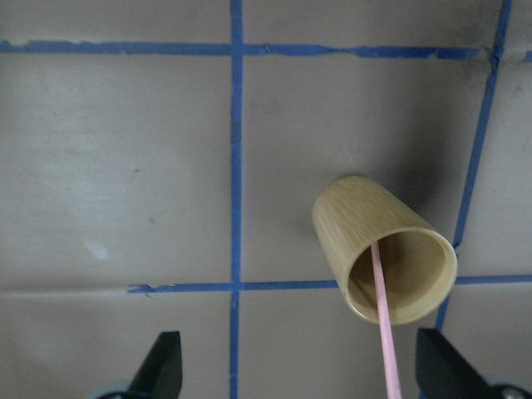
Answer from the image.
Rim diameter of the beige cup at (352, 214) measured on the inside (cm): 8 cm
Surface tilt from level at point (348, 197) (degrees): 90°
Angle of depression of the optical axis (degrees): 70°
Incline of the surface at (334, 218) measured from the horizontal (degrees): 90°
